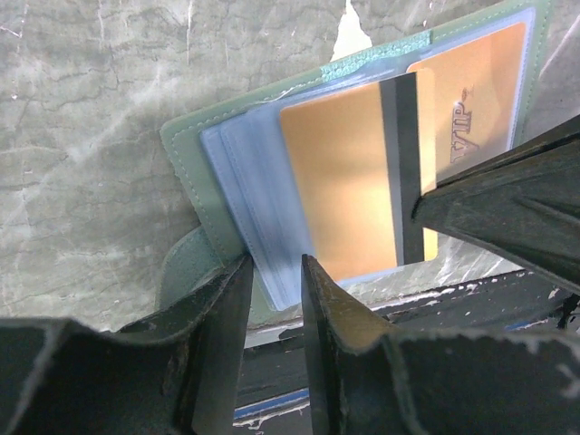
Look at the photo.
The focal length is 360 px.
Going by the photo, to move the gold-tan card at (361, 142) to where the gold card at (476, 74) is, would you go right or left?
Right
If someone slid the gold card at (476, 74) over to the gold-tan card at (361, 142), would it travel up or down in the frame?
Down
